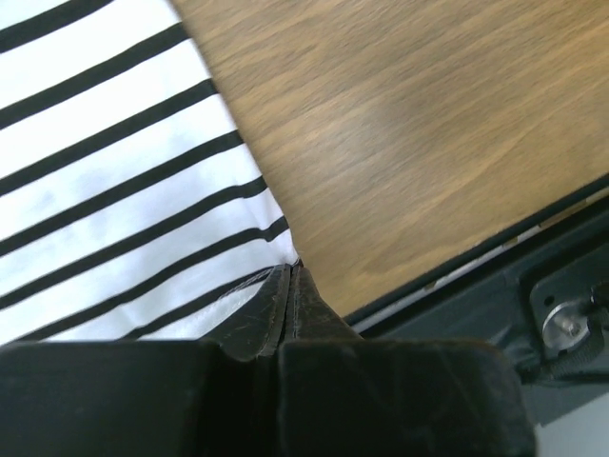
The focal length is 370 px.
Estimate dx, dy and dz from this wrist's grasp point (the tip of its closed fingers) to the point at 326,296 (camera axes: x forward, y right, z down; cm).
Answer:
(2.4, 1.5, 1.3)

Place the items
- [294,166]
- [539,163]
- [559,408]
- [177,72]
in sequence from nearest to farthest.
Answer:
[177,72] < [294,166] < [539,163] < [559,408]

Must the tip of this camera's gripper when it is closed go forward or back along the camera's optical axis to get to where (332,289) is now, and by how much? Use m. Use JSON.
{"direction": "forward", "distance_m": 0.023}

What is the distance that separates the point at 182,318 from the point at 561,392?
231mm

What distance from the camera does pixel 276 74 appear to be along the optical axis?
0.14m

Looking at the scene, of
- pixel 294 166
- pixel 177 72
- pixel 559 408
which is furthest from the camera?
pixel 559 408

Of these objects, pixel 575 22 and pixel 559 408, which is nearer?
pixel 575 22

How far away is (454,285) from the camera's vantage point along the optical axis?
193 millimetres

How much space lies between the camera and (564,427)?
0.24 meters

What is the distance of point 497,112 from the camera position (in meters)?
0.16

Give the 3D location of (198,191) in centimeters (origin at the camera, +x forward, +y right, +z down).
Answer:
(14.6, -4.3, -1.6)

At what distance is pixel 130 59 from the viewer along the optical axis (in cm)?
12.5

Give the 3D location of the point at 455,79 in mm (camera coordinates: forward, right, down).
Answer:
(150, 60, -63)

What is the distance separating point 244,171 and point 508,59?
0.12 meters

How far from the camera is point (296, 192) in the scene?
15.3 cm

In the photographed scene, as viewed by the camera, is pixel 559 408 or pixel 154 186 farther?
pixel 559 408

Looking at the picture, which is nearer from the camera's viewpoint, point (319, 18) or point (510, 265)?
point (319, 18)

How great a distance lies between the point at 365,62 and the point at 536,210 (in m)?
0.11

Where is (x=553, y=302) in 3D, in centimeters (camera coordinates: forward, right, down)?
(19.8, 13.2, 3.7)

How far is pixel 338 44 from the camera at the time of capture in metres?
0.14

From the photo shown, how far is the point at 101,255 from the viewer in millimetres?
146

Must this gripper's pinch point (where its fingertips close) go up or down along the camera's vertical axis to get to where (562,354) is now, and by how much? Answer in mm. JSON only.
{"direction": "down", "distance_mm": 53}

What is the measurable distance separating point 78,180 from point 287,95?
83 millimetres

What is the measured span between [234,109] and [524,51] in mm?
121

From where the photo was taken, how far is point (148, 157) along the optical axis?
13.7 cm

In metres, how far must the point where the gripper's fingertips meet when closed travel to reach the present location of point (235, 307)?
0.04

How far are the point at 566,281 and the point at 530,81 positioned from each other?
4.18 inches
